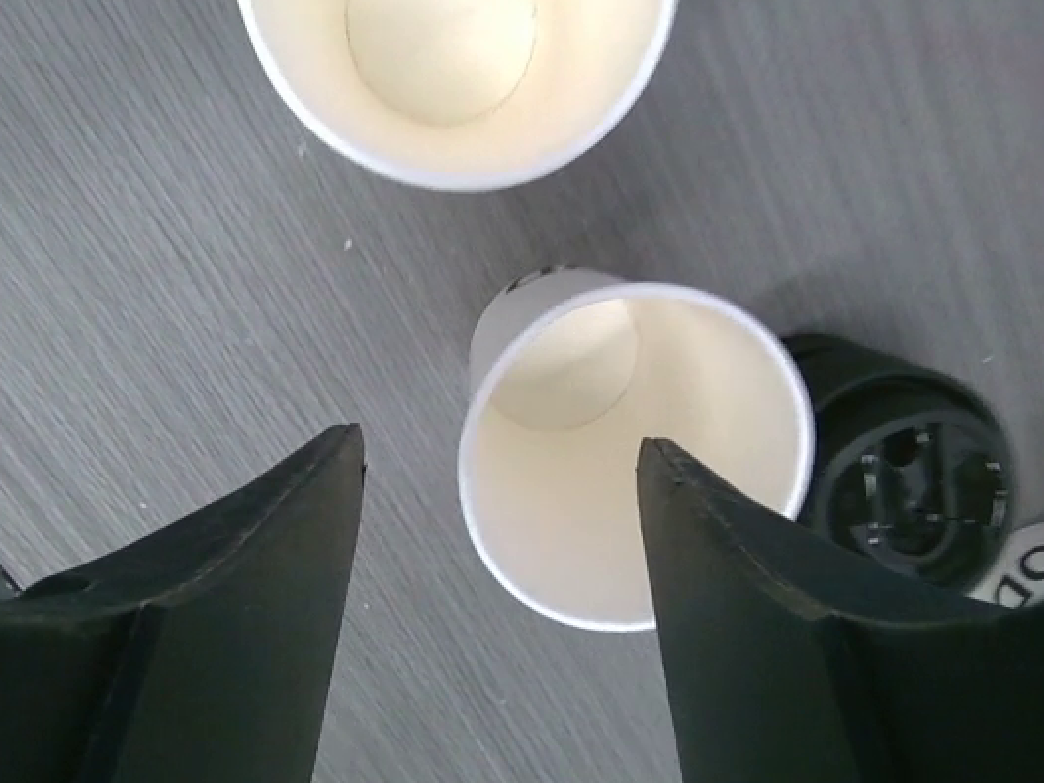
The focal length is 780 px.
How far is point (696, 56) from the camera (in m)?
0.27
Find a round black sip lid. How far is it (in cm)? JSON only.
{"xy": [910, 491], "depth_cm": 24.4}
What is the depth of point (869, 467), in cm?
23.9
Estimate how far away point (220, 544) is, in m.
0.09
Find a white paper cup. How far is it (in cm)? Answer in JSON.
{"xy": [461, 36], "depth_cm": 25.1}
